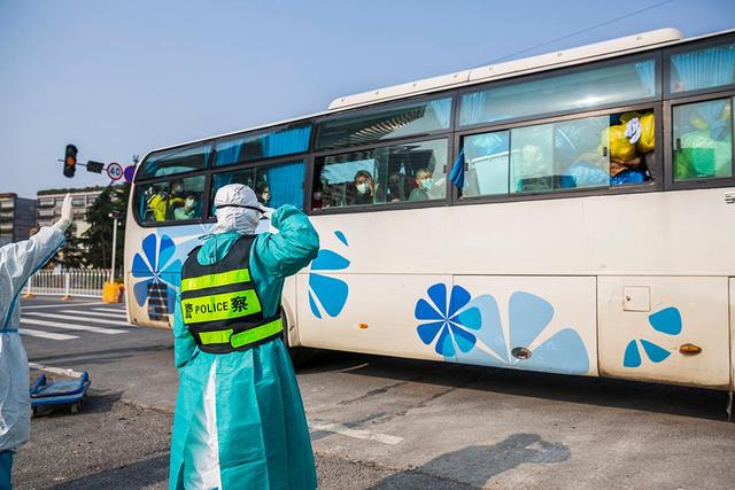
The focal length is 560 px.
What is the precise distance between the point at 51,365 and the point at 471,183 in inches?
283

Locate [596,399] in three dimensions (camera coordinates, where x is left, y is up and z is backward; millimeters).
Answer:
(-2515, -1702, -6148)

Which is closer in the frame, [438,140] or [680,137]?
[680,137]

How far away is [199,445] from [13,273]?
1.80 metres

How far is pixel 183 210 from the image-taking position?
8656 mm

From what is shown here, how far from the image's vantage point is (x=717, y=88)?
4.86 meters

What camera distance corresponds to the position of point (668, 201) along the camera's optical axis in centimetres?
497

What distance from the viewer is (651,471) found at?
4.04m

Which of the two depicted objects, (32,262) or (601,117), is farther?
(601,117)

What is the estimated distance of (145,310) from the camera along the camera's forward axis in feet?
29.5

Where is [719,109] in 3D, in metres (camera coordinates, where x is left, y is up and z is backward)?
(-3.05, 1.18, -4.86)

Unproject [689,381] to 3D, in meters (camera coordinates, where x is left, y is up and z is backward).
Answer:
(-2.78, -1.18, -4.83)

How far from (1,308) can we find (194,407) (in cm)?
169

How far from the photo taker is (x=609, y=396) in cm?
630

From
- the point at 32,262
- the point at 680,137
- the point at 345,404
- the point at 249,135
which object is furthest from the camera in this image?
the point at 249,135

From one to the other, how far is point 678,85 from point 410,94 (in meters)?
2.85

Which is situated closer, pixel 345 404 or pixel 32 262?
pixel 32 262

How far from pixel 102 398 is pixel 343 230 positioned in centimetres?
351

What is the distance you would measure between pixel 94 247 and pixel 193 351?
59.9m

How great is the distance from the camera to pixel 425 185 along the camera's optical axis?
641 cm

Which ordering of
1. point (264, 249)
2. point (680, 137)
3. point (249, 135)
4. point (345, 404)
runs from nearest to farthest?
point (264, 249) → point (680, 137) → point (345, 404) → point (249, 135)

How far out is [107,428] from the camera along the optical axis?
5457 millimetres

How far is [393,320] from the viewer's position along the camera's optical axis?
21.3 ft
